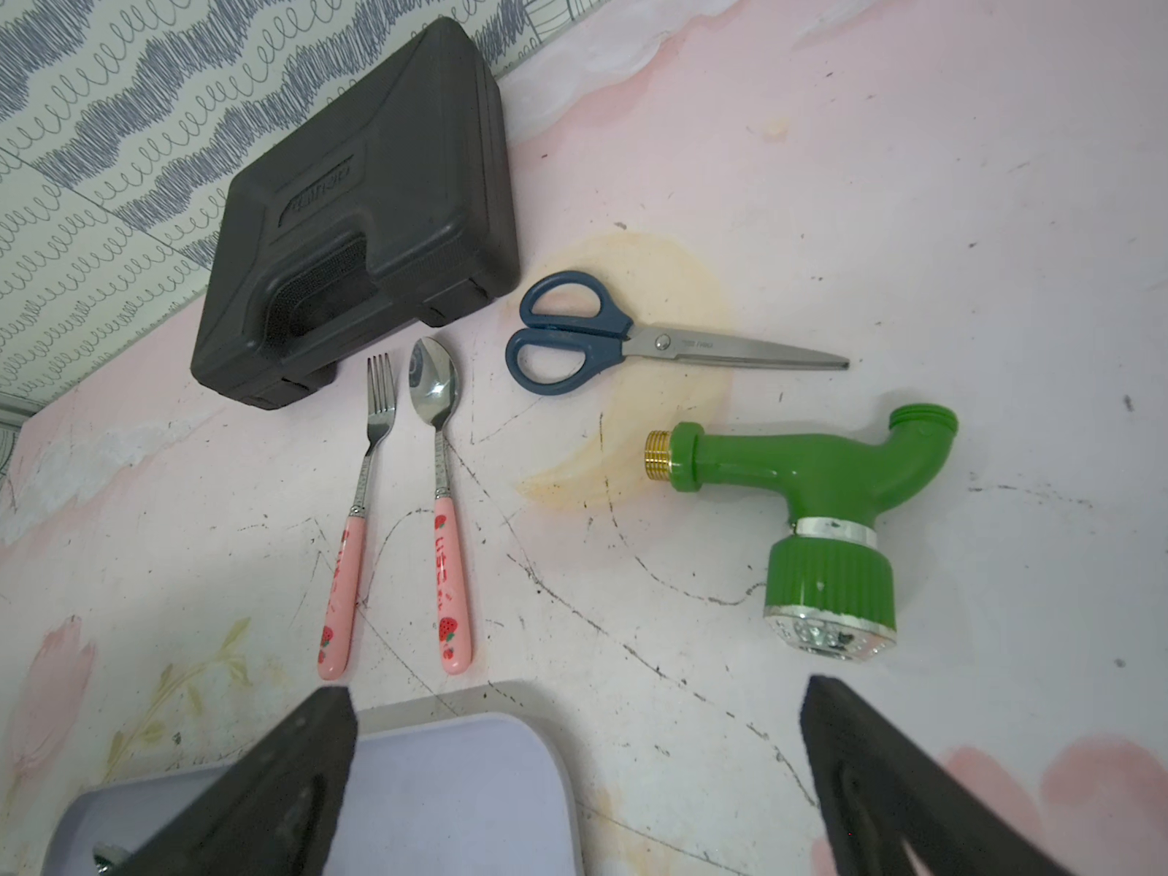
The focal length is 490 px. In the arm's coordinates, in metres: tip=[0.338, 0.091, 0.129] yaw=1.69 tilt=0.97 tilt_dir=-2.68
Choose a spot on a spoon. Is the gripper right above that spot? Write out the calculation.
Spoon: pixel (430, 363)
Spot straight below the gripper: (705, 693)
Offset right in the picture ≈ -0.141 m
Offset up in the picture ≈ 0.163 m
Picture right, in the arm's axes = (cos(yaw), sin(yaw)) = (cos(1.69), sin(1.69)) = (-0.119, 0.993)
Picture up, in the arm's axes = (-sin(yaw), cos(yaw)) = (-0.993, -0.119)
Move = offset right × picture right + offset up × picture up = -0.141 × (-0.119, 0.993) + 0.163 × (-0.993, -0.119) = (-0.145, -0.159) m
Target = tip + move = (0.338, 0.091) + (-0.145, -0.159) = (0.193, -0.068) m
Length of the move = √((-0.145)² + (-0.159)²) = 0.215 m
Lined up (within 0.02 m)? 0.215 ≥ 0.02, so no
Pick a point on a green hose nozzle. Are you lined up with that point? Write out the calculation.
Green hose nozzle: pixel (839, 479)
Spot straight below the gripper: (705, 693)
Offset right in the picture ≈ 0.059 m
Offset up in the picture ≈ 0.063 m
Picture right, in the arm's axes = (cos(yaw), sin(yaw)) = (cos(1.69), sin(1.69)) = (-0.119, 0.993)
Picture up, in the arm's axes = (-sin(yaw), cos(yaw)) = (-0.993, -0.119)
Move = offset right × picture right + offset up × picture up = 0.059 × (-0.119, 0.993) + 0.063 × (-0.993, -0.119) = (-0.070, 0.051) m
Target = tip + move = (0.338, 0.091) + (-0.070, 0.051) = (0.268, 0.142) m
Length of the move = √((-0.070)² + 0.051²) = 0.087 m
Lined up (within 0.02 m)? 0.087 ≥ 0.02, so no
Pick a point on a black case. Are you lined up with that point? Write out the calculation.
Black case: pixel (367, 235)
Spot straight below the gripper: (705, 693)
Offset right in the picture ≈ -0.152 m
Offset up in the picture ≈ 0.218 m
Picture right, in the arm's axes = (cos(yaw), sin(yaw)) = (cos(1.69), sin(1.69)) = (-0.119, 0.993)
Picture up, in the arm's axes = (-sin(yaw), cos(yaw)) = (-0.993, -0.119)
Move = offset right × picture right + offset up × picture up = -0.152 × (-0.119, 0.993) + 0.218 × (-0.993, -0.119) = (-0.198, -0.177) m
Target = tip + move = (0.338, 0.091) + (-0.198, -0.177) = (0.140, -0.086) m
Length of the move = √((-0.198)² + (-0.177)²) = 0.266 m
Lined up (within 0.02 m)? 0.266 ≥ 0.02, so no
